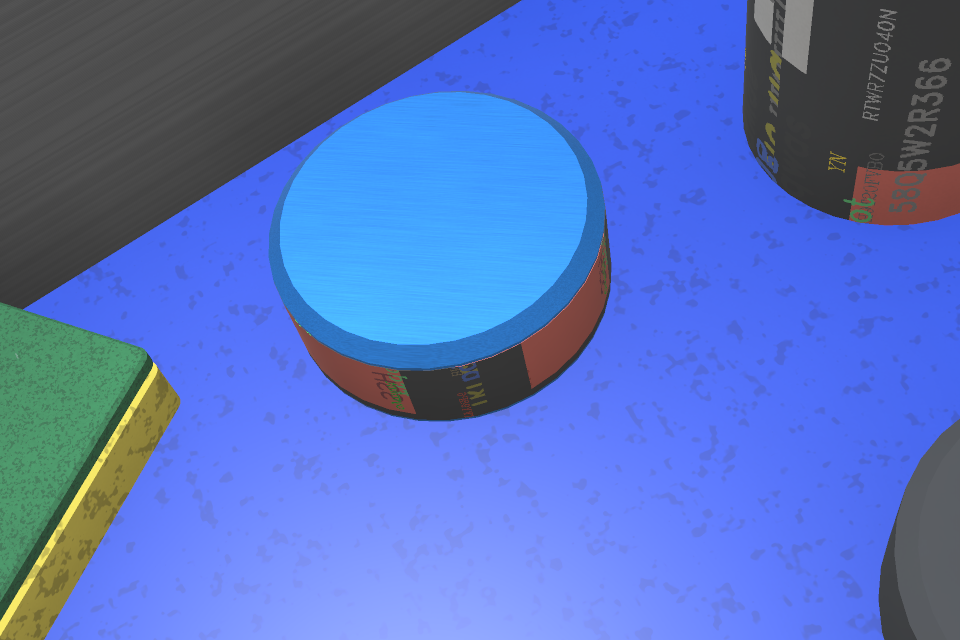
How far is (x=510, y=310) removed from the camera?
0.29m

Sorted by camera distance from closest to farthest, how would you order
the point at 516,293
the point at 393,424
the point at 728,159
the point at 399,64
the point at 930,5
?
the point at 930,5 < the point at 516,293 < the point at 393,424 < the point at 728,159 < the point at 399,64

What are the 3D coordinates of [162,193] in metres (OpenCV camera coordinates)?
(-0.091, -0.036, 0.360)

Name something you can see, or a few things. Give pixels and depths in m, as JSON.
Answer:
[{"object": "can", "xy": [444, 254], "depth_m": 0.304}]

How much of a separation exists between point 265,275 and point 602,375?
100 mm

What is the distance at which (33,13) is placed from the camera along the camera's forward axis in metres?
0.30

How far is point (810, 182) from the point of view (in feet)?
1.06

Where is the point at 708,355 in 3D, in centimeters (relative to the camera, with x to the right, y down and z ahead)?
(5.8, 0.9, 31.9)

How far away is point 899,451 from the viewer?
29.8 cm

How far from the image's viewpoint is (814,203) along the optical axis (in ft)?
1.08

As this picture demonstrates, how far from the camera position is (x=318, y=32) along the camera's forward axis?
354 mm

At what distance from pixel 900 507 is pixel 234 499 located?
0.16 m

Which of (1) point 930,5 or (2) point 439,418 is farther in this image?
(2) point 439,418

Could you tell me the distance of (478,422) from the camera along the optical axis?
31.8cm

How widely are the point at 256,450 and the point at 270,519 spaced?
0.79 inches

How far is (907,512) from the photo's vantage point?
25.6cm

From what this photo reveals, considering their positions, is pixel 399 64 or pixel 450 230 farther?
pixel 399 64

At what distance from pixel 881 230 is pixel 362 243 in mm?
136
